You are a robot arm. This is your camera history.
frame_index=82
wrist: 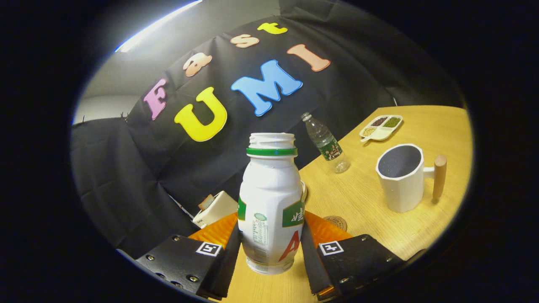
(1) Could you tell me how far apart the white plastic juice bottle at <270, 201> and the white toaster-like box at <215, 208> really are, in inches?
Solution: 17 in
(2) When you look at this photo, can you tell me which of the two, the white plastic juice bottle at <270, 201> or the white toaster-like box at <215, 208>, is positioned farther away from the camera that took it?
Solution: The white toaster-like box
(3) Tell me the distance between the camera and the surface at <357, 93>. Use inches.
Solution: 29 in
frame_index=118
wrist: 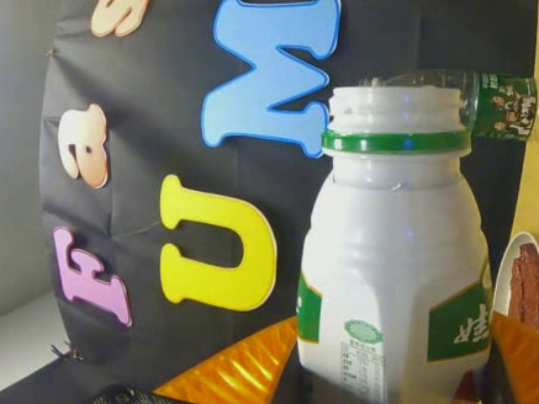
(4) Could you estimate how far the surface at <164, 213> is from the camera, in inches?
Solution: 39 in
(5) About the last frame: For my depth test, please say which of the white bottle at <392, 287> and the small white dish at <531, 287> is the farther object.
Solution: The small white dish
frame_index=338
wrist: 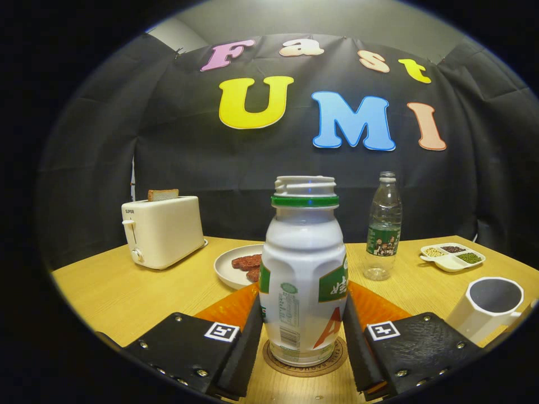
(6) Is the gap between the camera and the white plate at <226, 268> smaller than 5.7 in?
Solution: No
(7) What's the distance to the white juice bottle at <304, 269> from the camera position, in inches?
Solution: 3 in
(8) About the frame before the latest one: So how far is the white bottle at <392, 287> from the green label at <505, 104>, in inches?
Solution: 11 in
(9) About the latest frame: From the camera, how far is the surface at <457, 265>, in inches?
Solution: 9 in
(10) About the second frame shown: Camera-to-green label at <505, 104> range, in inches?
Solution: 11 in
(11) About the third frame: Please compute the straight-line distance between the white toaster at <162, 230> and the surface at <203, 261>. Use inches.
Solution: 5 in
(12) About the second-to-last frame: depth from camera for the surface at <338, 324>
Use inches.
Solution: 4 in
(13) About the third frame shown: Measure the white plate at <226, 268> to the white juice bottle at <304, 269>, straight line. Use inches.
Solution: 11 in
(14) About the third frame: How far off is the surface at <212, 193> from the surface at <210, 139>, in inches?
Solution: 10 in
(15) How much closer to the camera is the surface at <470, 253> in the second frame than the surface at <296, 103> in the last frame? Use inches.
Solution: 22 in
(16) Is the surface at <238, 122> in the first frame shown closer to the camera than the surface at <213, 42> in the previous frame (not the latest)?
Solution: Yes
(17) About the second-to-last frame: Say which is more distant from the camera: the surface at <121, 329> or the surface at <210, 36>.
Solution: The surface at <121, 329>
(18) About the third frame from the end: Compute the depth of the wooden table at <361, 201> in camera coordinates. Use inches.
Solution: 9 in
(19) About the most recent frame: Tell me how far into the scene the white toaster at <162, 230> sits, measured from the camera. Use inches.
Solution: 14 in
